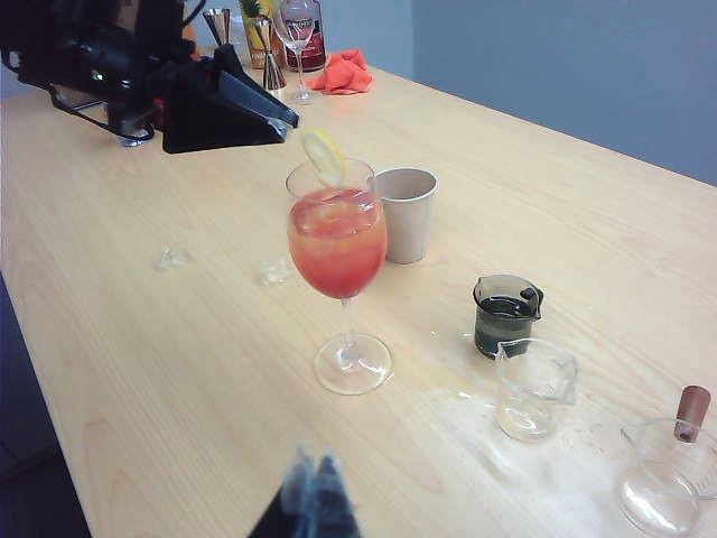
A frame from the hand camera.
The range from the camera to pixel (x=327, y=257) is 365 millimetres.
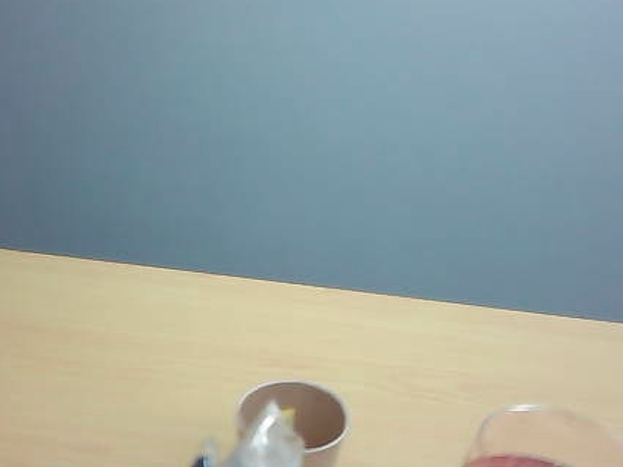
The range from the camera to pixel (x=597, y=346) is 781 millimetres.
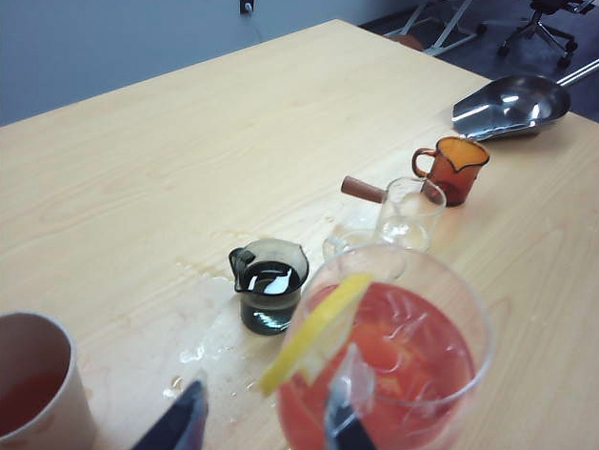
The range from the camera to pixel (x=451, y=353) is 169 millimetres.
